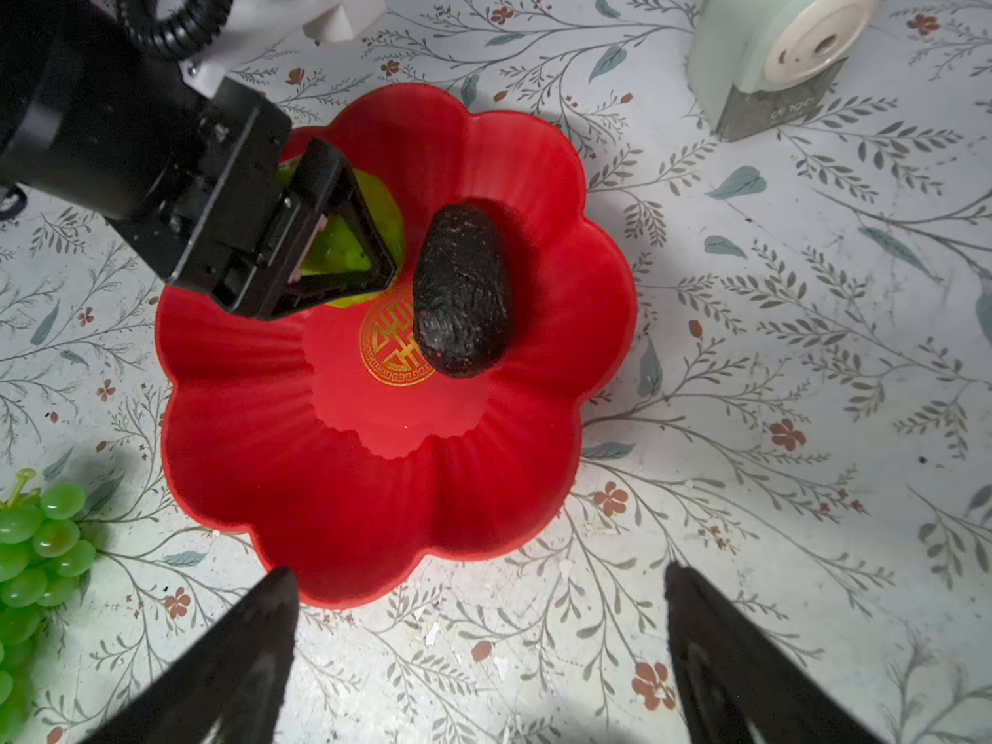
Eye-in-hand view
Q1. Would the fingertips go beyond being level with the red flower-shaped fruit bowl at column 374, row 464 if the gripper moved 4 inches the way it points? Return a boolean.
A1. false

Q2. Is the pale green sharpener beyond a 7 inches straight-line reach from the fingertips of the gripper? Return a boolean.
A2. true

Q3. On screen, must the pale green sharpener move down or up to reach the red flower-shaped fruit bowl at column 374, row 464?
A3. down

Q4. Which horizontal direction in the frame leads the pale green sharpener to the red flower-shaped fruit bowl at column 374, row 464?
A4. left

